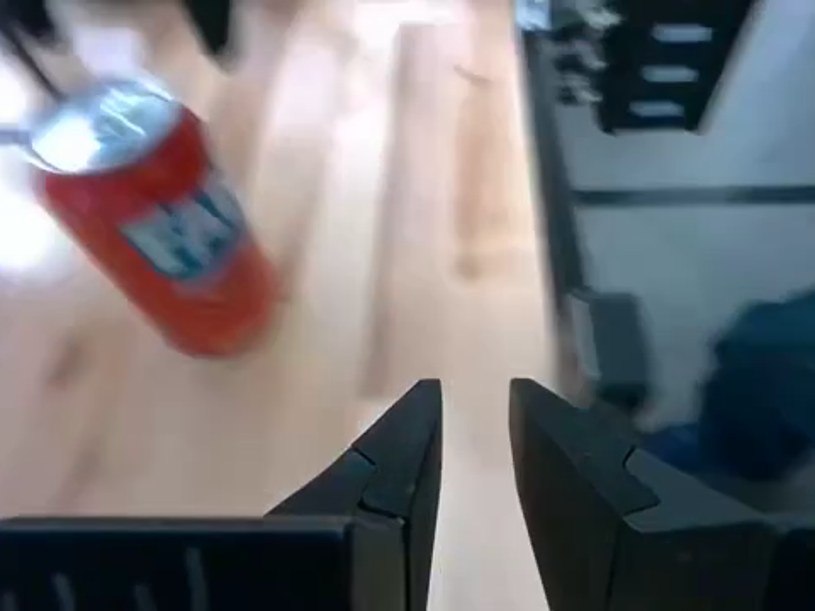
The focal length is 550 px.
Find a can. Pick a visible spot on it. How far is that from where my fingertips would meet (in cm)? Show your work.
Where the fingertips would meet: at (480, 406), depth ≈ 11.0 cm
Can: at (138, 196), depth ≈ 19.4 cm
Ahead = object depth - fingertip depth = 19.4 - 11.0 = 8.4 cm
Right of the fingertips ≈ -11.4 cm
Down from the fingertips ≈ -6.0 cm
Straight-line distance = √(ahead² + right² + down²) = √(8.4² + (-11.4)² + (-6.0)²) = 15.4 cm
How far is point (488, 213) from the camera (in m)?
0.33
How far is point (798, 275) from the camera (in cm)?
135.4
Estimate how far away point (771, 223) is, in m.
1.46
